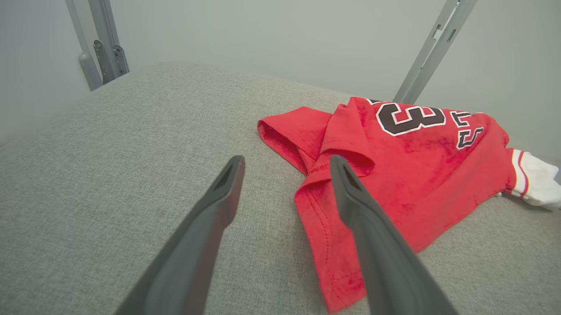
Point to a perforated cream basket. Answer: This photo doesn't show any perforated cream basket.
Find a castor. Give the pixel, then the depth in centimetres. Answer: I can't spot any castor.
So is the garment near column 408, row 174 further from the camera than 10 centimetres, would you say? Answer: yes
